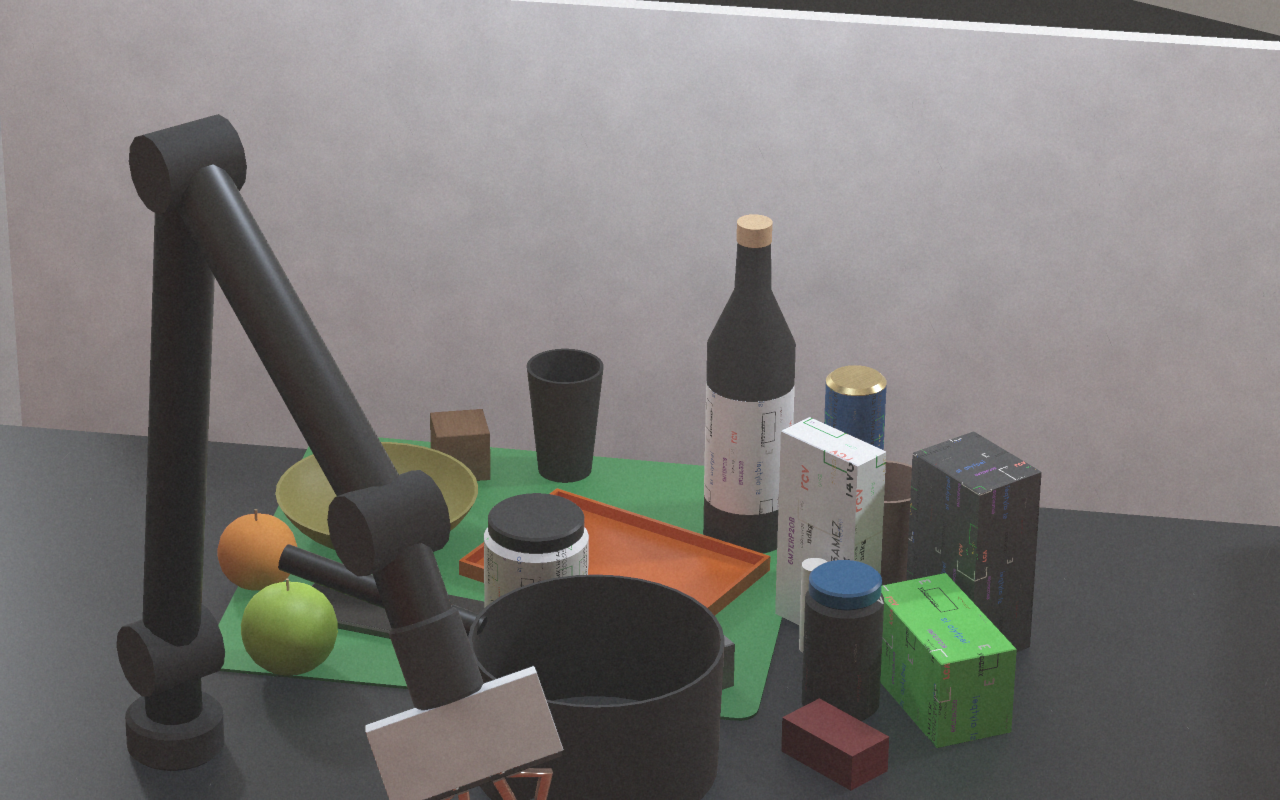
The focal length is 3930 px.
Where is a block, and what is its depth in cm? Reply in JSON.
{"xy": [835, 744], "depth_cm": 309.2}
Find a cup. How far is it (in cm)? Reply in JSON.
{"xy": [565, 411], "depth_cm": 348.4}
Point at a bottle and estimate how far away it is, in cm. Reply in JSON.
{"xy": [747, 400], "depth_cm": 334.4}
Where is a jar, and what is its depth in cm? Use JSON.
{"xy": [843, 637], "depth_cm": 313.2}
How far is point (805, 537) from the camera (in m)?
3.266
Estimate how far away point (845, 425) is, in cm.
342.3
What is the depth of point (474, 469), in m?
3.520
